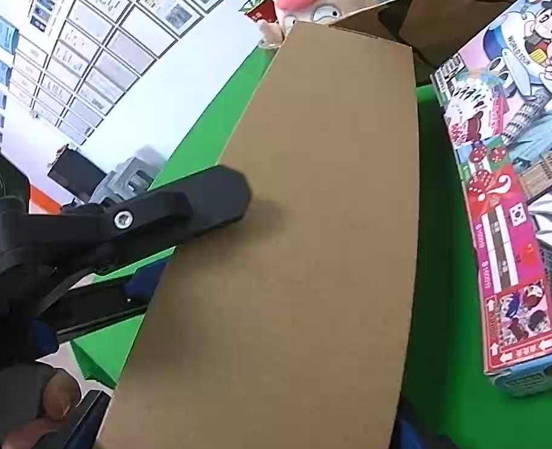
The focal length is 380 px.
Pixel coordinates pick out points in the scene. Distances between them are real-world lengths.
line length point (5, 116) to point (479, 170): 429 cm
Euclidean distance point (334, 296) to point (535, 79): 12 cm
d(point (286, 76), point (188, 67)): 189 cm
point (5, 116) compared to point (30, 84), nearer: point (30, 84)
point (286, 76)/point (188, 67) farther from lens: point (188, 67)
